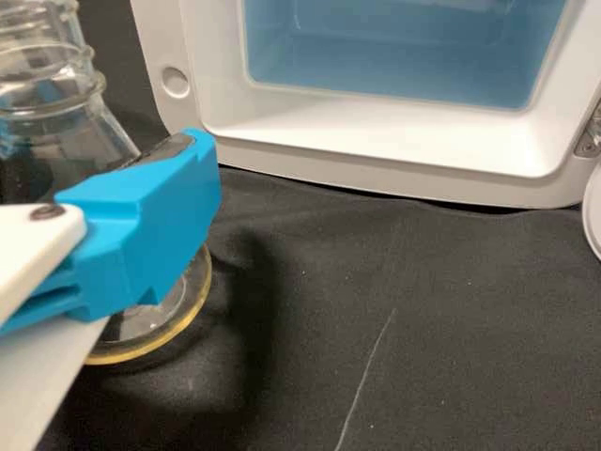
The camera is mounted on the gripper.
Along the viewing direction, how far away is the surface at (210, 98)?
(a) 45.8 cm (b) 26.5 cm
b

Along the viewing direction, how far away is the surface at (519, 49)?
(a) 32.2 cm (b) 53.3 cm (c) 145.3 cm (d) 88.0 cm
a

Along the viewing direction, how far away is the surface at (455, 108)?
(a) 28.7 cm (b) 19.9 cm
a

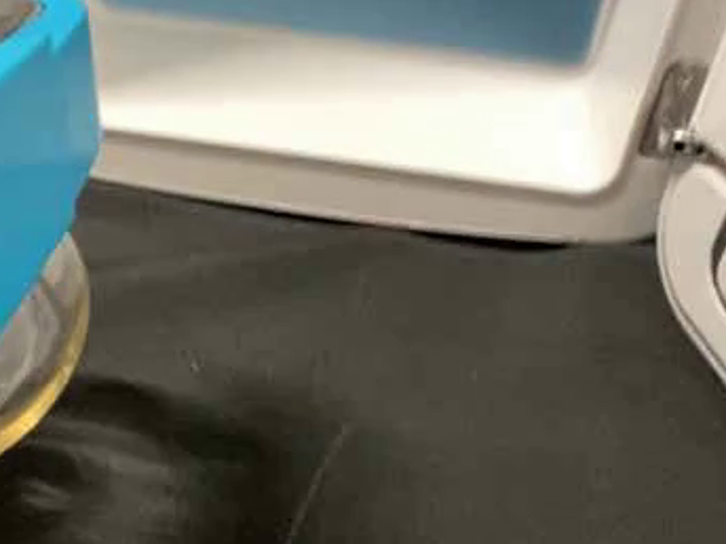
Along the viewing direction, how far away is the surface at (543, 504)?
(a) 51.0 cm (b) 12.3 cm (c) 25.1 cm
c

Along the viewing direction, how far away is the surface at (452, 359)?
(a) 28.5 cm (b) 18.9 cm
a

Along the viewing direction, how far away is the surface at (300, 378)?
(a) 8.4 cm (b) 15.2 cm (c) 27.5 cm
c

